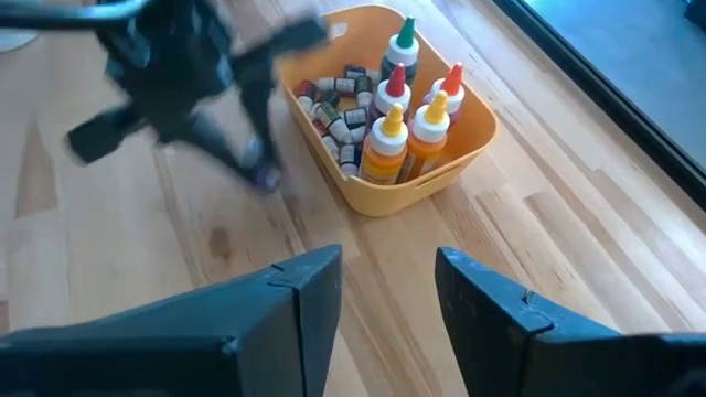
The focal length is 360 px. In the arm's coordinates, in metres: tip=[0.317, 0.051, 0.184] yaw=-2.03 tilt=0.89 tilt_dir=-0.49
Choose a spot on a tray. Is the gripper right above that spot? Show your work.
Tray: at (469, 138)
Going straight down, the gripper lands at: (362, 351)
Offset right in the picture ~ 0.097 m
Offset up in the picture ~ 0.179 m
Picture right, in the arm's axes = (cos(yaw), sin(yaw)) = (cos(-2.03), sin(-2.03)) = (-0.443, -0.896)
Picture up, in the arm's axes = (-sin(yaw), cos(yaw)) = (0.896, -0.443)
Move = offset right * picture right + offset up * picture up = 0.097 * (-0.443, -0.896) + 0.179 * (0.896, -0.443) = (0.117, -0.166) m
Goal = tip + move = (0.317, 0.051) + (0.117, -0.166) = (0.434, -0.115) m
Length of the move = sqrt(0.117**2 + (-0.166)**2) = 0.203 m
Lined up (within 0.02 m)? 0.203 >= 0.02, so no
